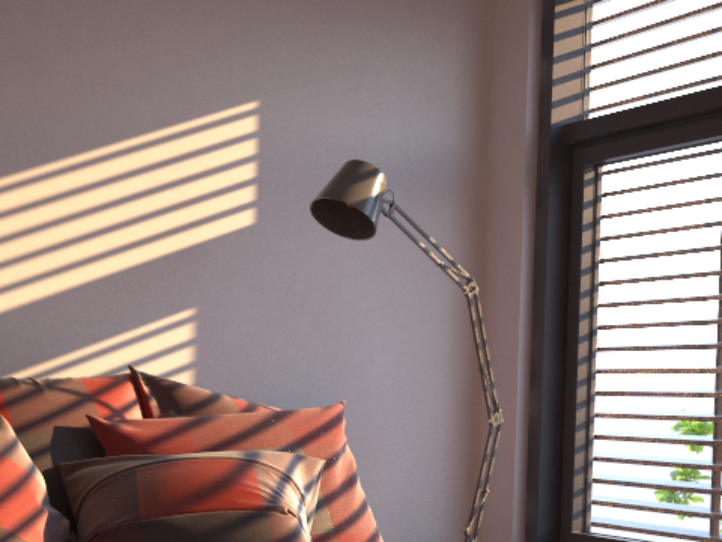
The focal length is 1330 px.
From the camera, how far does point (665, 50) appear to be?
4249mm

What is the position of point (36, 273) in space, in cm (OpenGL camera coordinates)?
(-92, 0, -375)

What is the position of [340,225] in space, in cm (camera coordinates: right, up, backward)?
(-6, 13, -378)

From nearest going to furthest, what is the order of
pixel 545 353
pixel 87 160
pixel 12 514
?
pixel 12 514 → pixel 87 160 → pixel 545 353

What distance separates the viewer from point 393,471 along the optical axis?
14.3 ft

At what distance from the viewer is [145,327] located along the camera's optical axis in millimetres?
3918

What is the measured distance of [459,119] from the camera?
4.59m

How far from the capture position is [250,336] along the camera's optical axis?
4.11 metres

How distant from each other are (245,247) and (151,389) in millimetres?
635

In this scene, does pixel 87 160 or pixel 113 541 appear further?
pixel 87 160

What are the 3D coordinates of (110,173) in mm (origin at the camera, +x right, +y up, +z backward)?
(-730, 285, -3895)

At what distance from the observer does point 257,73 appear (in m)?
4.18

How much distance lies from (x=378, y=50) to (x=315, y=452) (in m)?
1.53

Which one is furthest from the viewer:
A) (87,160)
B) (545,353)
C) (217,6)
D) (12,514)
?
(545,353)

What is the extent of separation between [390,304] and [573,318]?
59cm

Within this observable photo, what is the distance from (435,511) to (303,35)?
5.23 feet

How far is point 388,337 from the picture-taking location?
438 centimetres

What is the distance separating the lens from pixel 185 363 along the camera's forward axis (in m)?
3.98

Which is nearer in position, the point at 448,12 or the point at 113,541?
the point at 113,541

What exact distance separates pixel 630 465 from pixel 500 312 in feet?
2.22

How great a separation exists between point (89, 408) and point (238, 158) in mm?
1028

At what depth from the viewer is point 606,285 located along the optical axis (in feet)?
14.3
